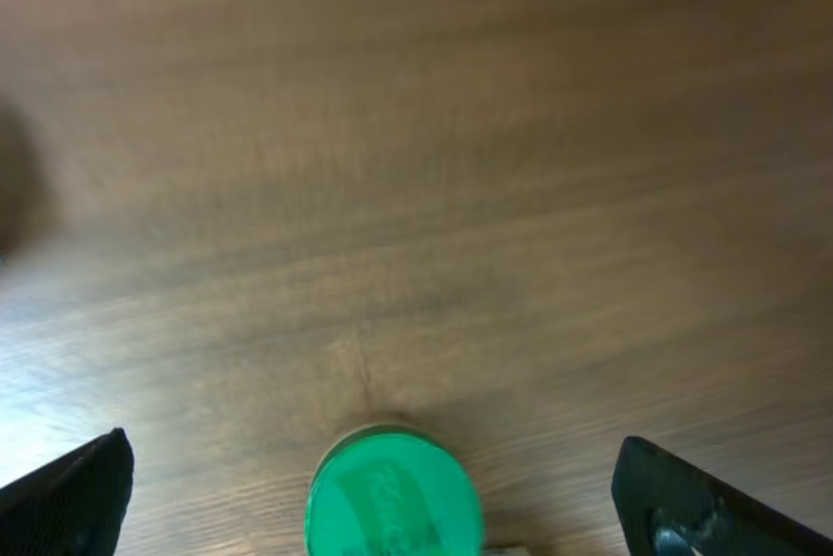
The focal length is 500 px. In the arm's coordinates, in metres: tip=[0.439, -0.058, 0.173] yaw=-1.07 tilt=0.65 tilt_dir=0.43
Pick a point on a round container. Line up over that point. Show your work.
Round container: at (394, 507)
Where the gripper would land: (355, 413)
Offset right in the image ≈ 0.013 m
Offset up in the image ≈ -0.030 m
Image right, in the arm's axes = (cos(yaw), sin(yaw)) = (cos(-1.07), sin(-1.07)) = (0.480, -0.877)
Image up, in the arm's axes = (-sin(yaw), cos(yaw)) = (0.877, 0.480)
Move = offset right × image right + offset up × image up = 0.013 × (0.480, -0.877) + (-0.030) × (0.877, 0.480) = (-0.020, -0.026) m
Target = tip + move = (0.439, -0.058) + (-0.020, -0.026) = (0.419, -0.084) m
Distance to move = √((-0.020)² + (-0.026)²) = 0.033 m
Lined up before the move (within 0.02 m)? 0.033 ≥ 0.02, so no
